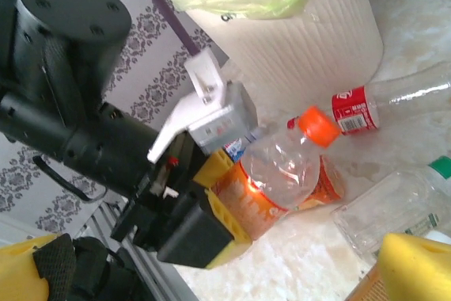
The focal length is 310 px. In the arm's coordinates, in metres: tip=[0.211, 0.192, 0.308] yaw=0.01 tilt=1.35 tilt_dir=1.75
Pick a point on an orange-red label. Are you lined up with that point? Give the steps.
Orange-red label: at (253, 211)
Where the gripper would land, going straight down: below the image
Error right in the image ~ -0.046 m
Error up in the image ~ 0.084 m
Image right, in the arm's axes = (cos(yaw), sin(yaw)) = (cos(0.01), sin(0.01)) = (1.000, 0.010)
Image up, in the arm's axes = (-sin(yaw), cos(yaw)) = (-0.010, 1.000)
Move = error right * image right + error up * image up = -0.046 * (1.000, 0.010) + 0.084 * (-0.010, 1.000) = (-0.047, 0.084) m
New position = tip + move = (0.211, 0.192) + (-0.047, 0.084) = (0.164, 0.276) m
Distance to move = sqrt((-0.047)**2 + 0.084**2) = 0.096 m
Lined up (within 0.02 m)? 0.096 >= 0.02, so no
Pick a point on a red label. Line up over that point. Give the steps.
Red label: at (352, 114)
Where the gripper would land, going straight down: below the image
Error right in the image ~ 0.036 m
Error up in the image ~ 0.278 m
Image right, in the arm's axes = (cos(yaw), sin(yaw)) = (cos(0.01), sin(0.01)) = (1.000, 0.010)
Image up, in the arm's axes = (-sin(yaw), cos(yaw)) = (-0.010, 1.000)
Move = error right * image right + error up * image up = 0.036 * (1.000, 0.010) + 0.278 * (-0.010, 1.000) = (0.033, 0.278) m
New position = tip + move = (0.211, 0.192) + (0.033, 0.278) = (0.244, 0.470) m
Distance to move = sqrt(0.033**2 + 0.278**2) = 0.280 m
Already lined up (within 0.02 m)? 0.280 >= 0.02, so no
